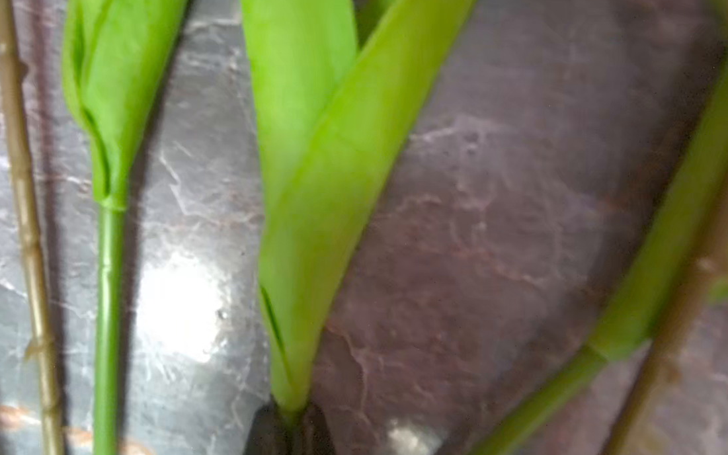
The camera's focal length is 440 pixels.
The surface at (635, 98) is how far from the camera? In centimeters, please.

8.8 centimeters

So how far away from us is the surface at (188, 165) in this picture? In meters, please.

0.086 meters

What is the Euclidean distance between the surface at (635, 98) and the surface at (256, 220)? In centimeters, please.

7.3 centimeters

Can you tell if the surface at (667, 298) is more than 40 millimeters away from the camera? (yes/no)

yes

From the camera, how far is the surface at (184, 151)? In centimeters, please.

8.5 centimeters

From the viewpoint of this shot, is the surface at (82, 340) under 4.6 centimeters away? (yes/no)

no

